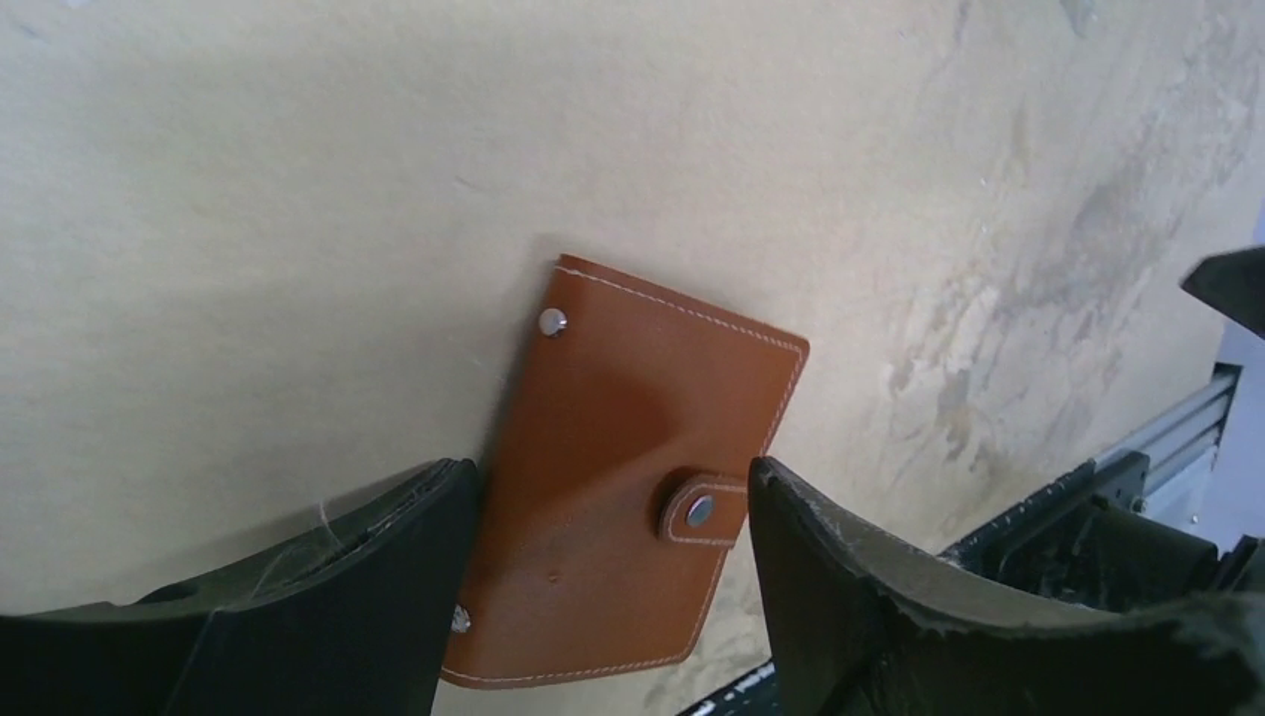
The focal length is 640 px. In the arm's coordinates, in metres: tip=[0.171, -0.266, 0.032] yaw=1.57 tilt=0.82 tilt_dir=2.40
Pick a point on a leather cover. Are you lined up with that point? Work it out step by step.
Leather cover: pixel (652, 394)
Where the gripper would land if it went straight down: (585, 457)
Gap right in the picture ≈ 0.018 m
Gap up in the picture ≈ 0.013 m
Picture right, in the arm's axes = (cos(yaw), sin(yaw)) = (cos(1.57), sin(1.57)) = (0.001, 1.000)
Picture up, in the arm's axes = (-sin(yaw), cos(yaw)) = (-1.000, 0.001)
Move = gap right × picture right + gap up × picture up = 0.018 × (0.001, 1.000) + 0.013 × (-1.000, 0.001) = (-0.013, 0.018) m
Goal = tip + move = (0.171, -0.266) + (-0.013, 0.018) = (0.158, -0.248) m
Distance to move = √((-0.013)² + 0.018²) = 0.022 m
Lined up (within 0.02 m)? 0.022 ≥ 0.02, so no
